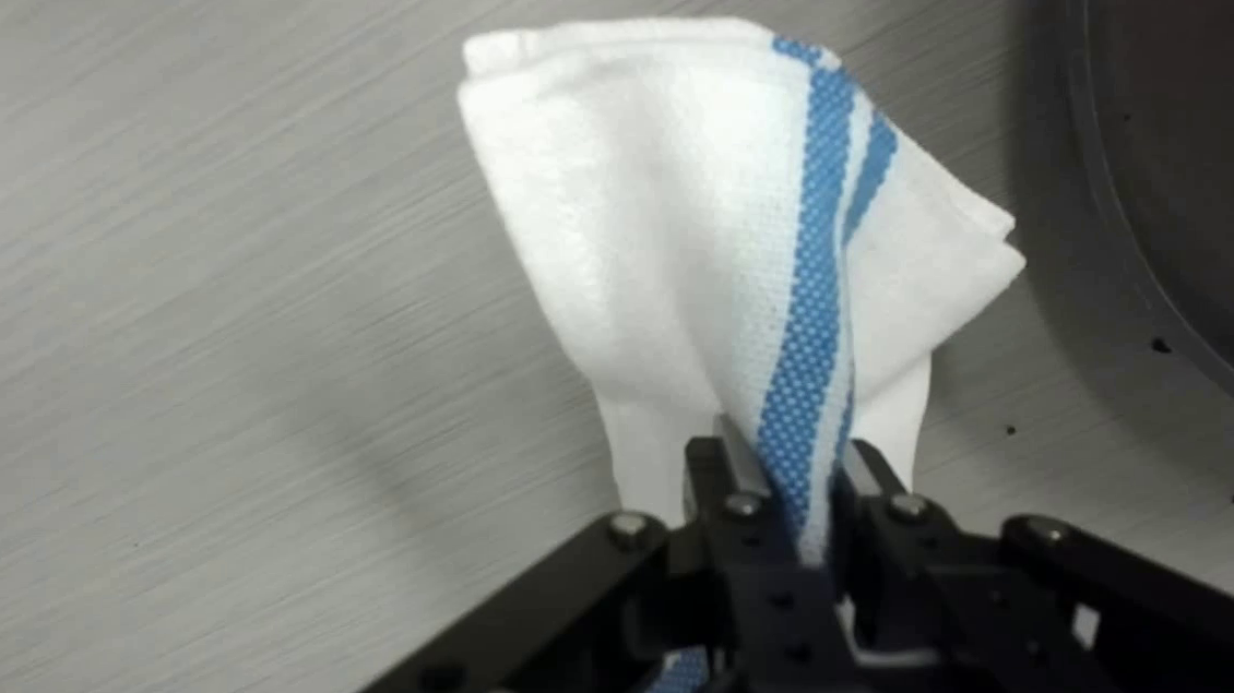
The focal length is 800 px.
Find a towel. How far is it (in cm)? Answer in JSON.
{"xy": [760, 253], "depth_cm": 14.7}
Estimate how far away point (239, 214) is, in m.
0.27
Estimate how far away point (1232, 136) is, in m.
0.26
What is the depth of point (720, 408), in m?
0.17
